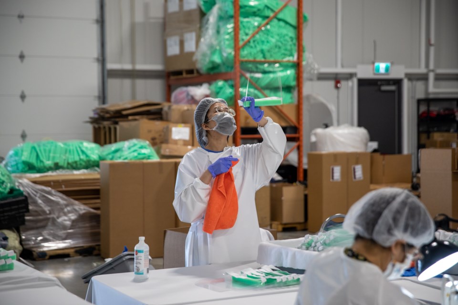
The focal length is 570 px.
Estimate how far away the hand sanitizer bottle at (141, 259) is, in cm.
278.9
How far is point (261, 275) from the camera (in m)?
2.631
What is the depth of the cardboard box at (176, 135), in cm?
709.8
